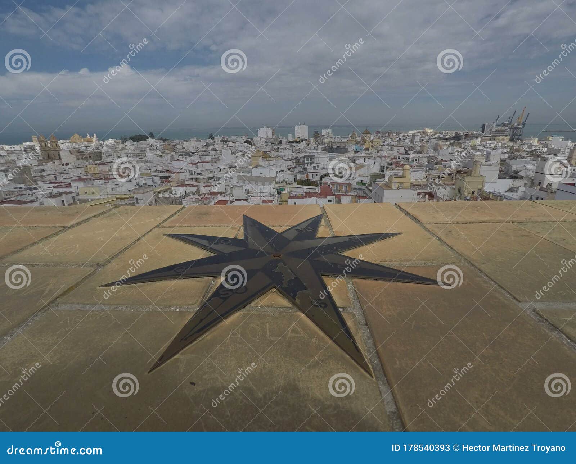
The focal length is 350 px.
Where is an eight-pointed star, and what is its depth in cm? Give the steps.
Location: (273, 272)
Opposite edges: (100, 285), (435, 281)
Span in the image = √((435 − 100)² + (285 − 281)²) = 335 px
Real span ≈ 43.0 cm
Distance from the camera = focal length × real span ÷ span in the image = 350 × 43.0 ÷ 335 = 44.9 cm
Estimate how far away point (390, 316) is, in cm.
37.2
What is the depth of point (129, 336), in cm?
35.0
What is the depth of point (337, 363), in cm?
31.7
